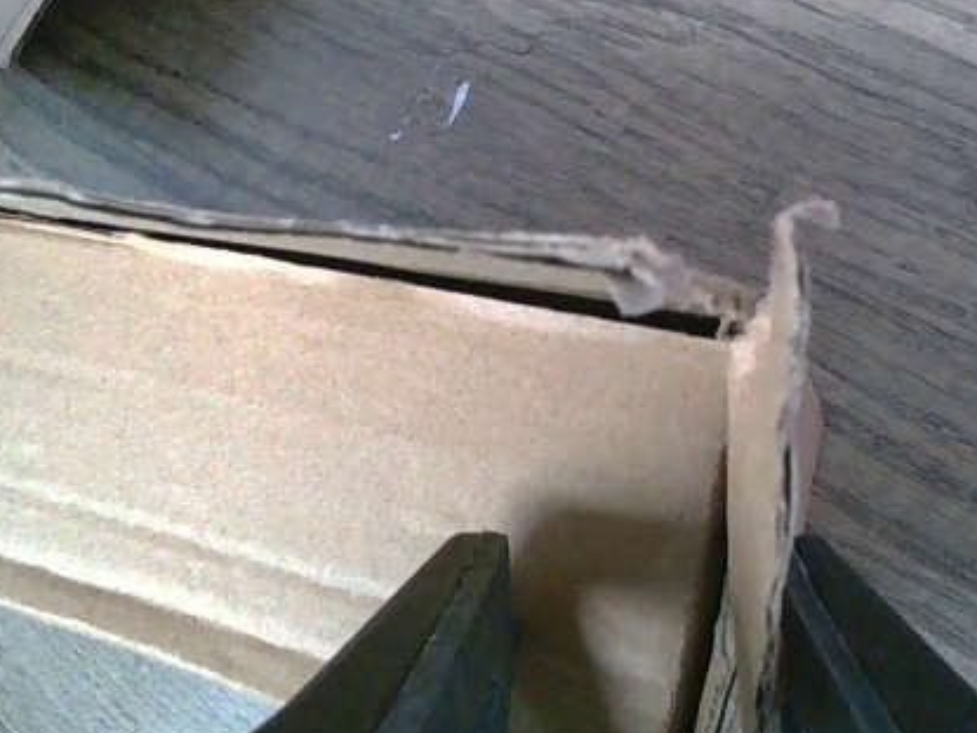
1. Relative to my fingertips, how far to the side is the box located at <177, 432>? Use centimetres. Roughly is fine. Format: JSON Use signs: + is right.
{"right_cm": -5}
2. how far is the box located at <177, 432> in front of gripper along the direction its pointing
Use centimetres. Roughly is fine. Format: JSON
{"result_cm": 2}
